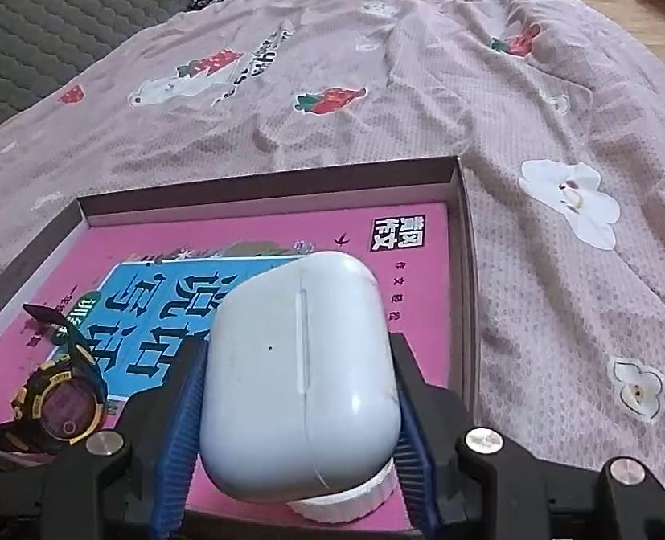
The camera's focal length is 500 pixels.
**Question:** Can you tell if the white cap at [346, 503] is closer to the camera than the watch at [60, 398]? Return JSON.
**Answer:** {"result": true}

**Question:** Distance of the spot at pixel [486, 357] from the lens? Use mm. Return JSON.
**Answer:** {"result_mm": 214}

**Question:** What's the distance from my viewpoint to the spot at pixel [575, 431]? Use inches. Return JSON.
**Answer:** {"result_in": 6.6}

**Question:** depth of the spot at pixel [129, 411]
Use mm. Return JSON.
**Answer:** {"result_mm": 89}

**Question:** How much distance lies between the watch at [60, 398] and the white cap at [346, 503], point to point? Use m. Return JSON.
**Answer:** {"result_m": 0.135}

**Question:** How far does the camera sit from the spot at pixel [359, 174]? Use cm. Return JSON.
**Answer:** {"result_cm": 31.4}

